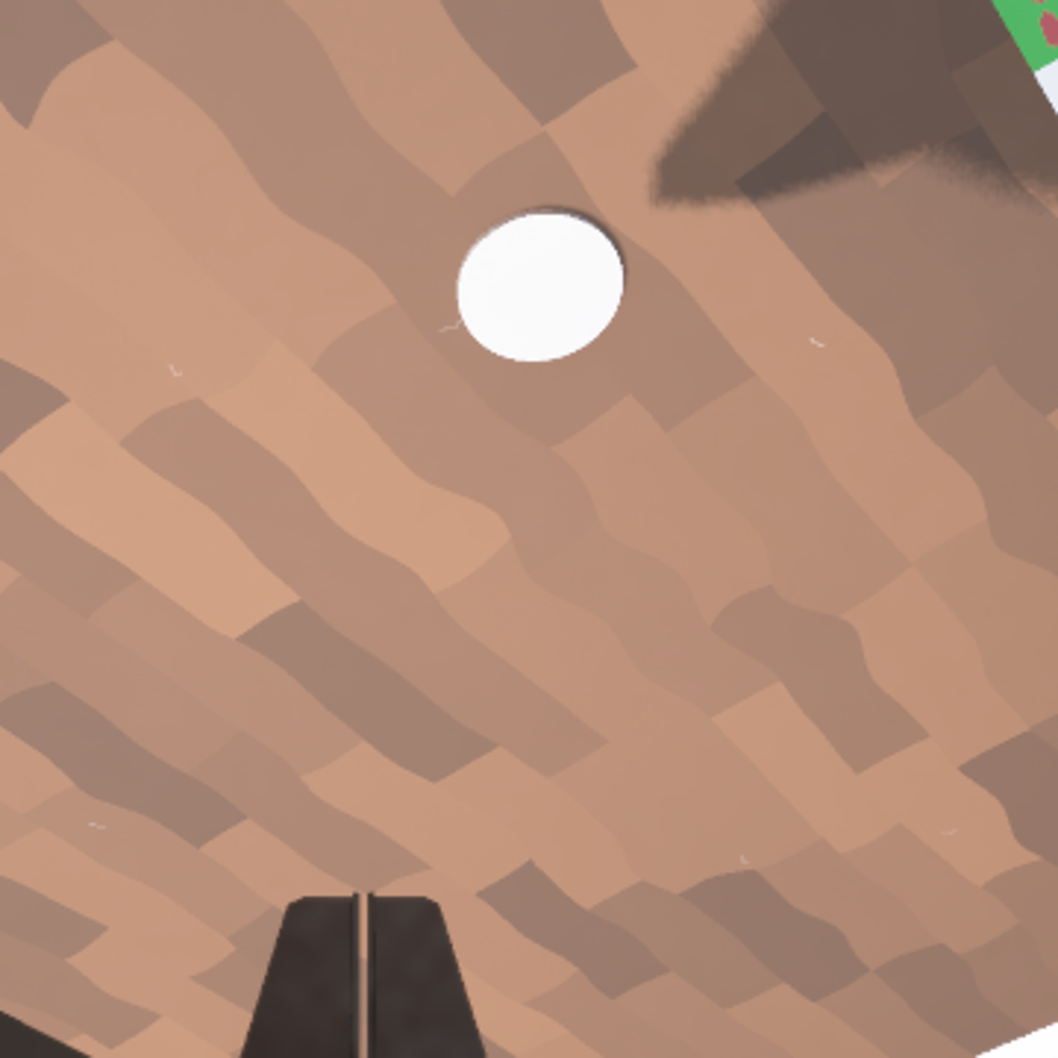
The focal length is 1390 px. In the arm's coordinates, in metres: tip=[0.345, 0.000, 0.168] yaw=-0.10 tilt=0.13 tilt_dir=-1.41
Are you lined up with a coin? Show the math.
Coin: at (539, 286)
Spot straight below the gripper: (341, 331)
Offset right in the picture ≈ 0.029 m
Offset up in the picture ≈ 0.008 m
Picture right, in the arm's axes = (cos(yaw), sin(yaw)) = (cos(-0.10), sin(-0.10)) = (0.995, -0.100)
Picture up, in the arm's axes = (-sin(yaw), cos(yaw)) = (0.100, 0.995)
Move = offset right * picture right + offset up * picture up = 0.029 * (0.995, -0.100) + 0.008 * (0.100, 0.995) = (0.030, 0.005) m
Target = tip + move = (0.345, 0.000) + (0.030, 0.005) = (0.375, 0.005) m
Length of the move = sqrt(0.030^2 + 0.005^2) = 0.030 m
Lined up (within 0.02 m)? 0.030 >= 0.02, so no
